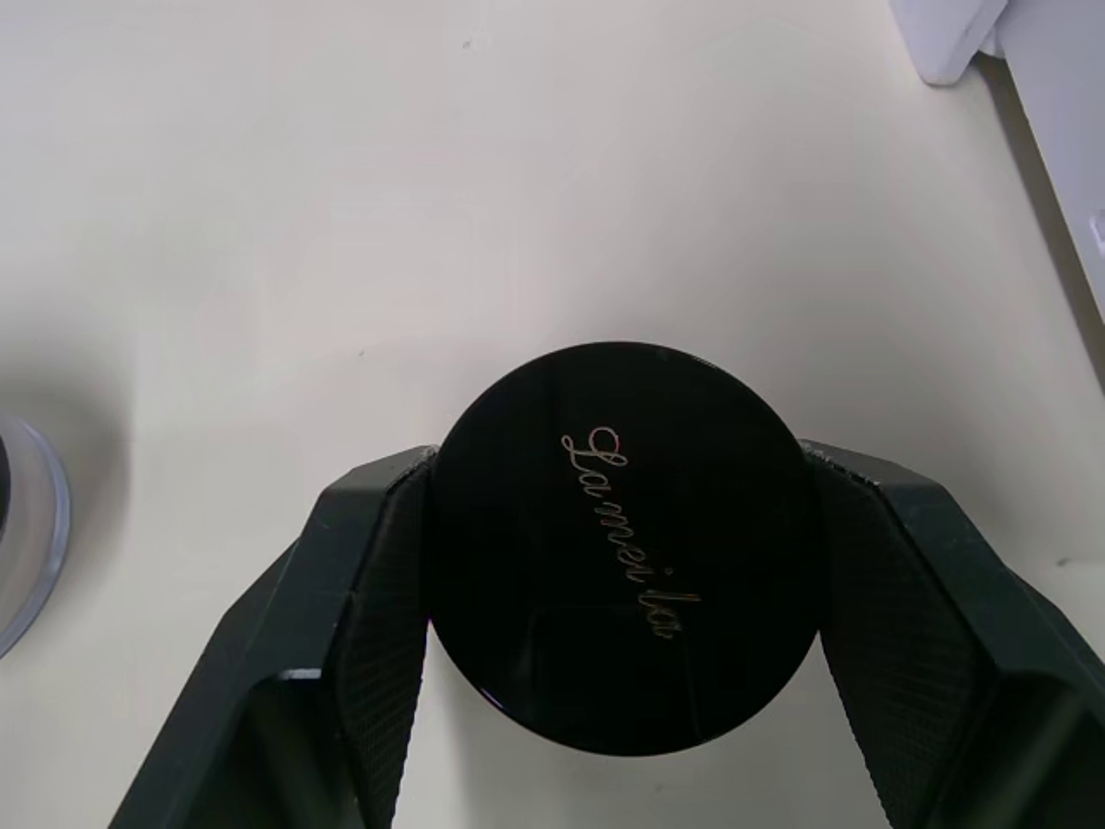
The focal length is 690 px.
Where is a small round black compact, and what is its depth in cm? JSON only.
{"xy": [627, 562], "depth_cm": 7.8}
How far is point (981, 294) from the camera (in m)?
0.128
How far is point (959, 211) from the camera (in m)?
0.135
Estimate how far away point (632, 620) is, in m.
0.077
